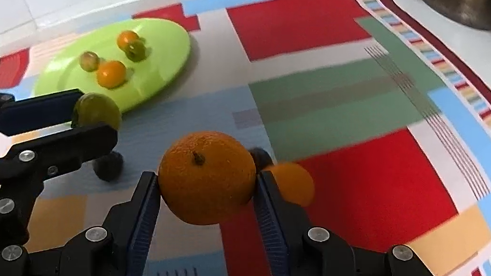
Does moving the green plate seen at (x=168, y=46) to where the orange seen at (x=206, y=175) is mean moving it farther from the camera or closer to the camera?
Answer:
closer
Does the orange seen at (x=206, y=175) exceed the width that fits between gripper fingers opened to 24 mm? Yes or no?
Answer:
yes
In the displayed image, does the orange seen at (x=206, y=175) lie down or up relative to the green plate seen at (x=168, y=46)?
Answer:
down
